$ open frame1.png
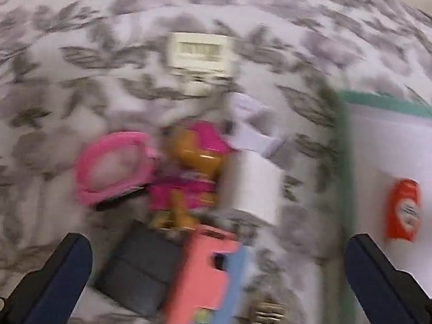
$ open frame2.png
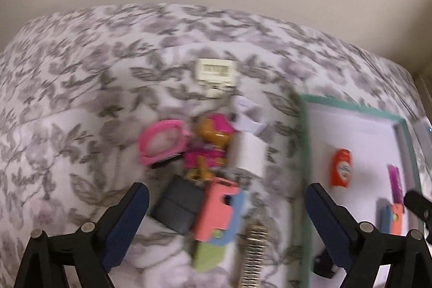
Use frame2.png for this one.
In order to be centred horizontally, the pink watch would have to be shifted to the right.
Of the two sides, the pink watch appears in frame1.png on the left.
